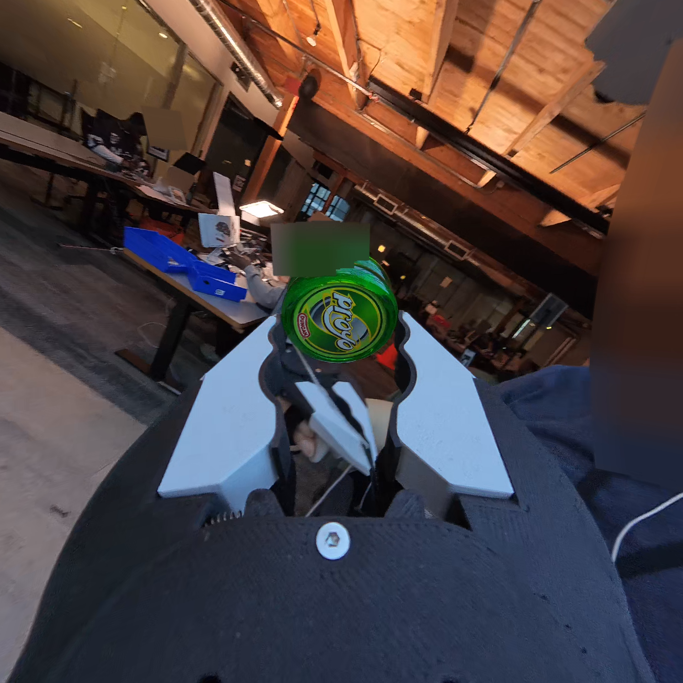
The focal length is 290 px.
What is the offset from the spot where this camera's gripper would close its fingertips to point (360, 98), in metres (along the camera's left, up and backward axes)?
(-0.315, 3.996, -4.581)

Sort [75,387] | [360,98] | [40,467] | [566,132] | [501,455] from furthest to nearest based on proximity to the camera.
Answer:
[360,98]
[566,132]
[75,387]
[40,467]
[501,455]

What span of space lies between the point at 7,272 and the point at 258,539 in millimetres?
2855

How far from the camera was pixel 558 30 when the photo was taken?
2.21m

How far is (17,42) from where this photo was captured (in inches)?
118.46

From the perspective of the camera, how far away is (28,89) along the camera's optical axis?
3274 millimetres

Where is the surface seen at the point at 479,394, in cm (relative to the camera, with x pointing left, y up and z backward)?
(-4.1, -1.6, -8.6)

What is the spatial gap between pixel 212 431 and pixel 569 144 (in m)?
4.65

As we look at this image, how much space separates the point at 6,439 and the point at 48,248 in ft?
6.44

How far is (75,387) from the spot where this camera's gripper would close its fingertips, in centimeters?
188.9

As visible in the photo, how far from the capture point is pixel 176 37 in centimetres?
425.2

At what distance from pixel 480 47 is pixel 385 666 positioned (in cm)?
414.9

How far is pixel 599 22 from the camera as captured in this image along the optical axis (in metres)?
1.19

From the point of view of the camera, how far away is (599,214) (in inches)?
141.19

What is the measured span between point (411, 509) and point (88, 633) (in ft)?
0.17

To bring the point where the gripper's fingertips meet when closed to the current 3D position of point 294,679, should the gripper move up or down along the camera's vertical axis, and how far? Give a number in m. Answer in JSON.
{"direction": "down", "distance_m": 0.058}

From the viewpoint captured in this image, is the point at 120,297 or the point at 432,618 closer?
the point at 432,618

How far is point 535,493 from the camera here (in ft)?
0.20

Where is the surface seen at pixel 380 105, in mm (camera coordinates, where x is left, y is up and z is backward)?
(-676, 4088, -4970)

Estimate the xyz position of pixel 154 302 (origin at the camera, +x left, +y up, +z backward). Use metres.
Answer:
(1.625, 0.339, -2.491)

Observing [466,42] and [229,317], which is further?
[466,42]

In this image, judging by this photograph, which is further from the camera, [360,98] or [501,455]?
[360,98]

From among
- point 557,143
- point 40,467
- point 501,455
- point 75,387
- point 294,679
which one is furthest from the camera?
point 557,143

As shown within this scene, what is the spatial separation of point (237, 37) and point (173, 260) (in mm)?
4529

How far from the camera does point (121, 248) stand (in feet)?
9.35

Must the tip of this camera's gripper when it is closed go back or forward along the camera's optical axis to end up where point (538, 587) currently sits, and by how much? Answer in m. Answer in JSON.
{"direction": "back", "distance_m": 0.106}

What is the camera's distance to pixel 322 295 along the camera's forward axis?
128 mm
